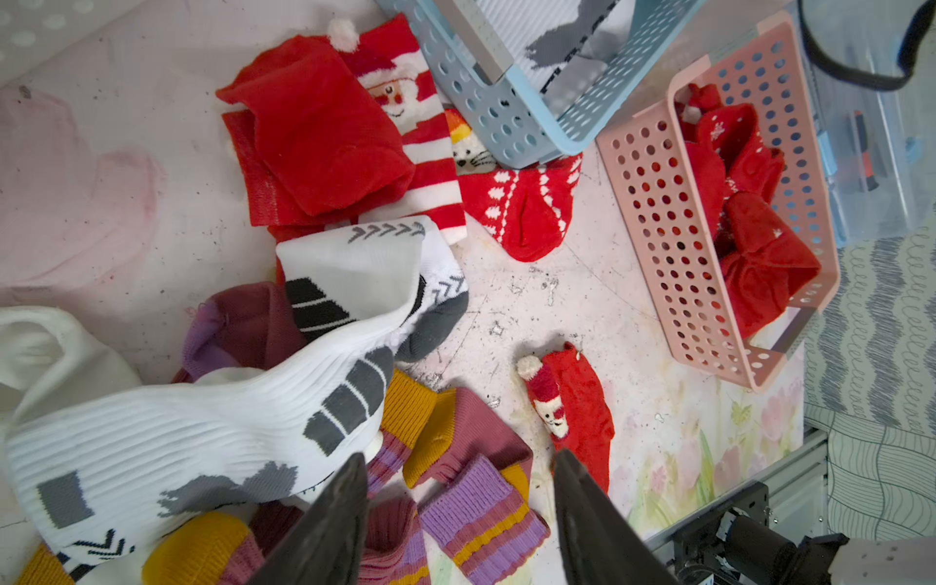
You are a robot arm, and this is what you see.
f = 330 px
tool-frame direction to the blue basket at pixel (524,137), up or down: Up
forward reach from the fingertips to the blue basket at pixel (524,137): 7.2 inches
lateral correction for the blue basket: Right
